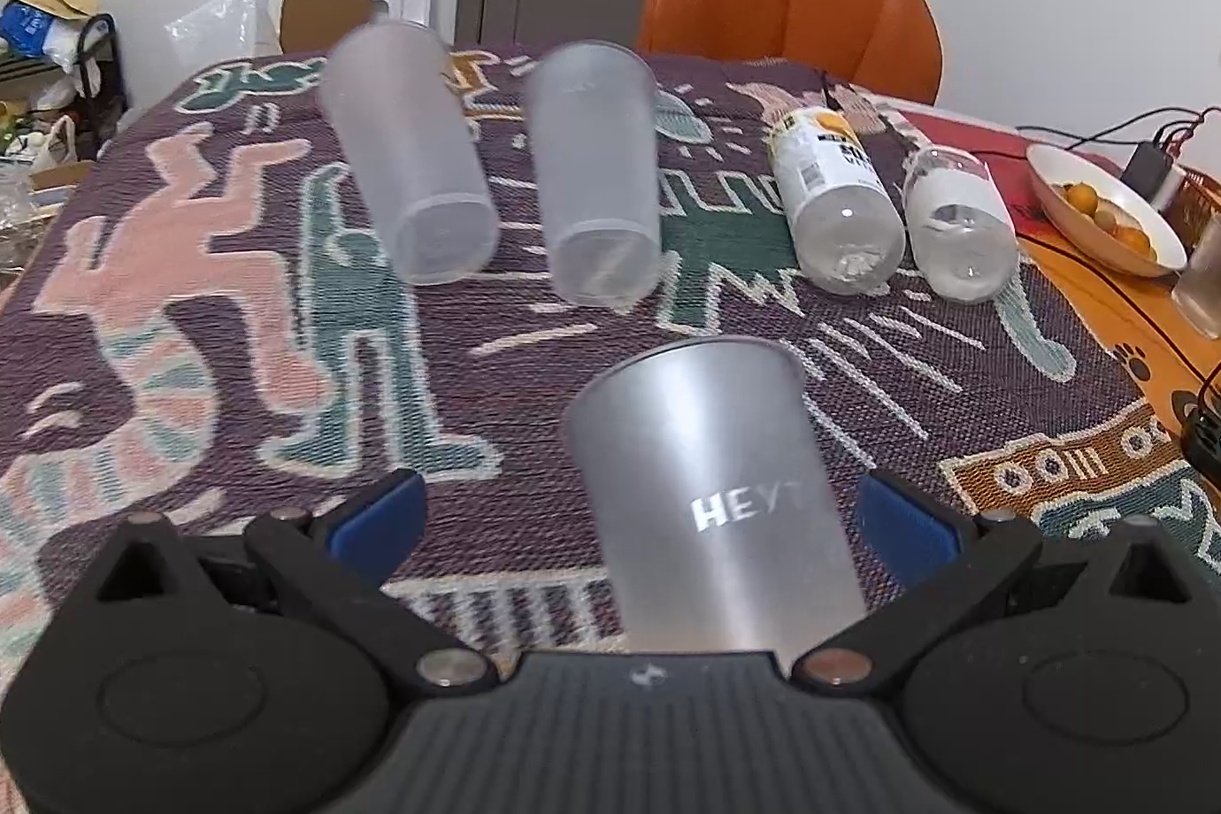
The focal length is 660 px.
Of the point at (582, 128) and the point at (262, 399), the point at (582, 128) is higher.
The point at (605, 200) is 4.8cm above the tabletop.
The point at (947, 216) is 4.7cm above the tabletop.
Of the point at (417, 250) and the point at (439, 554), the point at (417, 250) is higher.
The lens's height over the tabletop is 20.5cm.
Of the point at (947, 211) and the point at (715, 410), the point at (947, 211) is lower.
